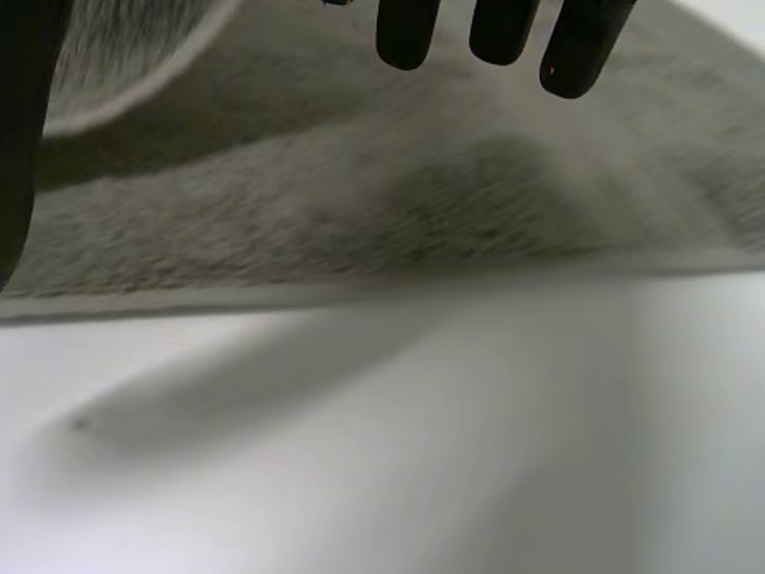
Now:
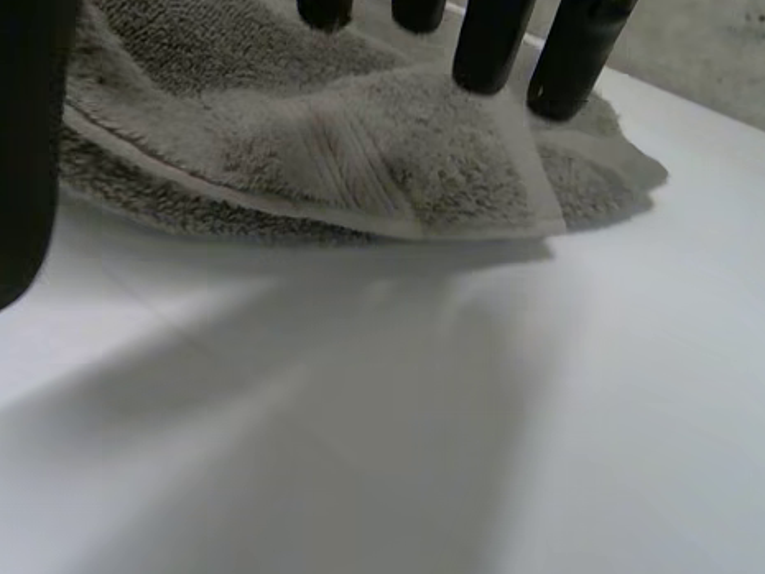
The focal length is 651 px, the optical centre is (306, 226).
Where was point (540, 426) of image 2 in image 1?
out of view
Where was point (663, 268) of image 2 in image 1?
out of view
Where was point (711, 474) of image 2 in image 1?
out of view
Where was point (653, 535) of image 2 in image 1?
out of view
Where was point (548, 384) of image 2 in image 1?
out of view
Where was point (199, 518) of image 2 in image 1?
out of view
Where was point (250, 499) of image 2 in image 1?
out of view
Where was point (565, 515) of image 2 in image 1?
out of view
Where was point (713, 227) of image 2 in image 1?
out of view
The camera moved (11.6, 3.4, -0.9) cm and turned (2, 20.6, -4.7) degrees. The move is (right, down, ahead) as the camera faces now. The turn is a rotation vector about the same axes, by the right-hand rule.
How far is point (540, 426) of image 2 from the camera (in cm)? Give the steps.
Match in image 1: out of view, so can't triangulate
Estimated depth ≈ 17.0 cm
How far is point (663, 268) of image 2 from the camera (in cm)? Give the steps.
Match in image 1: out of view, so can't triangulate
Estimated depth ≈ 25.6 cm
